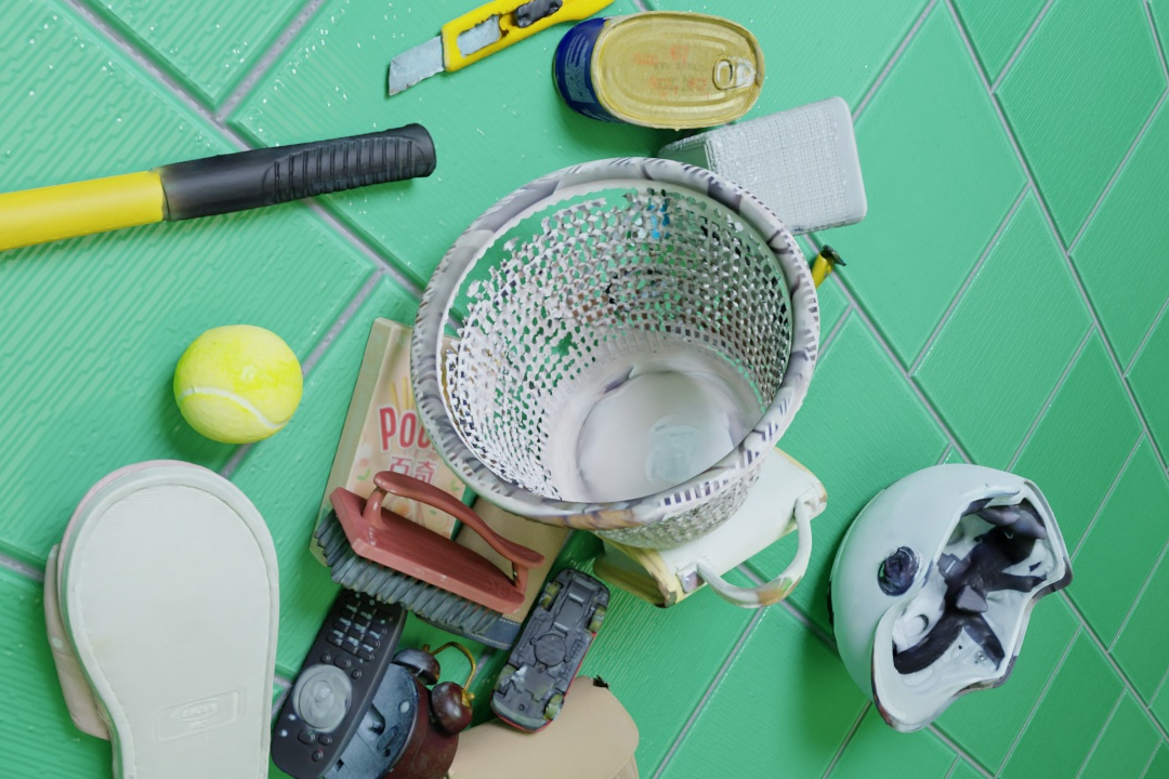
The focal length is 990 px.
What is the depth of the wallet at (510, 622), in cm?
70.3
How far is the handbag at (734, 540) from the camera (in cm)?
73.0
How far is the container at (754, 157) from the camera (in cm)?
70.2
